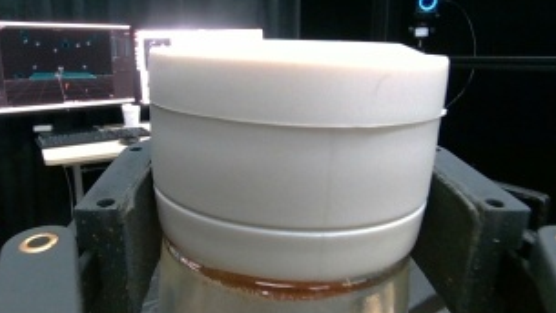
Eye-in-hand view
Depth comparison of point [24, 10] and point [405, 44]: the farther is point [24, 10].
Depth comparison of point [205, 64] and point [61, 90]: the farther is point [61, 90].
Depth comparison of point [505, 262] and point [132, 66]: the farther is point [132, 66].
